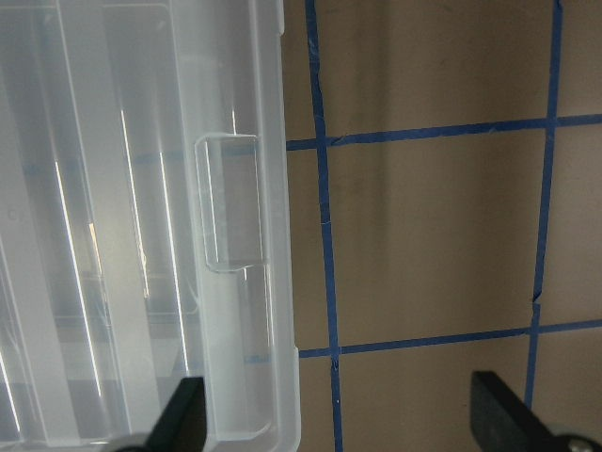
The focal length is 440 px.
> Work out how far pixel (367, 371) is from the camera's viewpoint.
51.6 cm.
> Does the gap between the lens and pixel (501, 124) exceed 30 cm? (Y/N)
Y.
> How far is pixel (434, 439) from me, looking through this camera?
55.0 cm.
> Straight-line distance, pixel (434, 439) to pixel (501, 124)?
38.8 cm.
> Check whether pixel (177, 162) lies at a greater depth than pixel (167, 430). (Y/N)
Y.
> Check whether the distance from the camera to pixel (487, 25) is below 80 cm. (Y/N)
Y.
